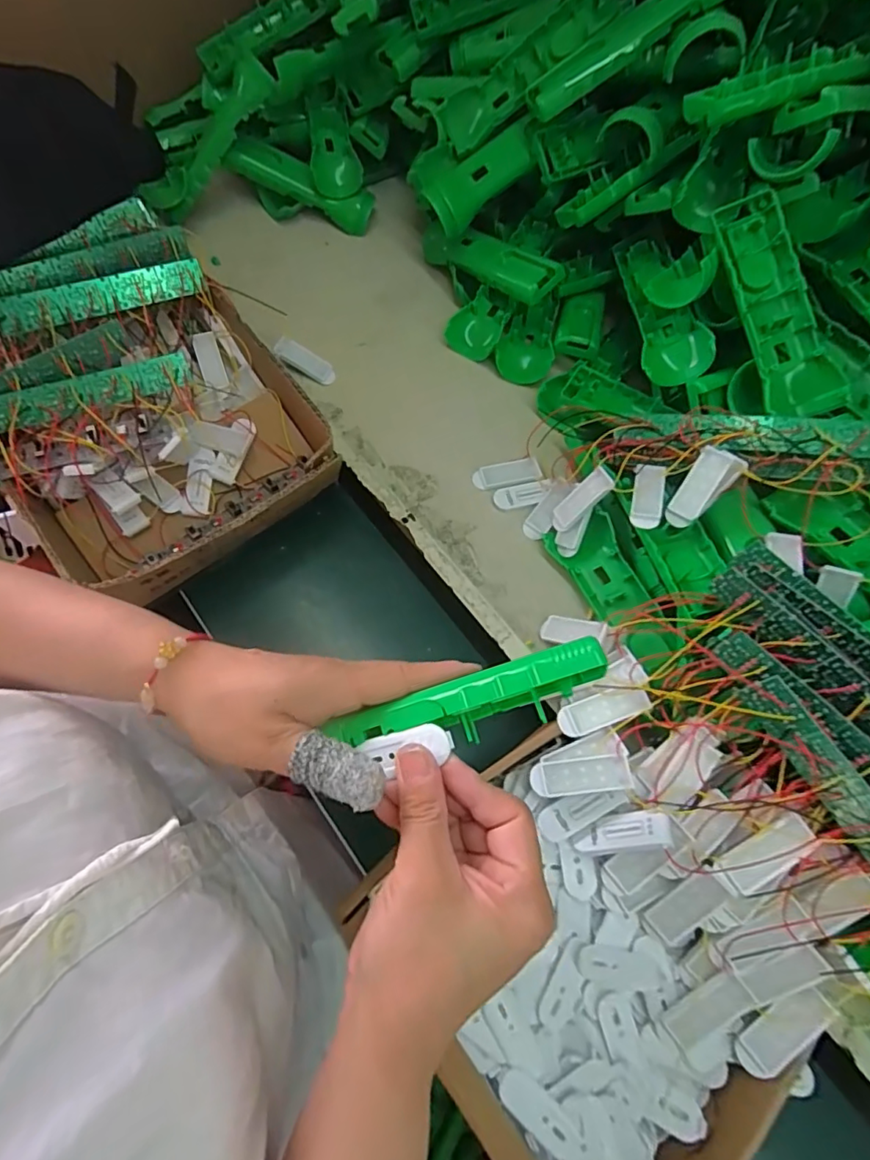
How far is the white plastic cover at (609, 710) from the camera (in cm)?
34.4
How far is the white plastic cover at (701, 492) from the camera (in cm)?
38.9
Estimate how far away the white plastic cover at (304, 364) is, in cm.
49.2
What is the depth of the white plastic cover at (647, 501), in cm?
39.7
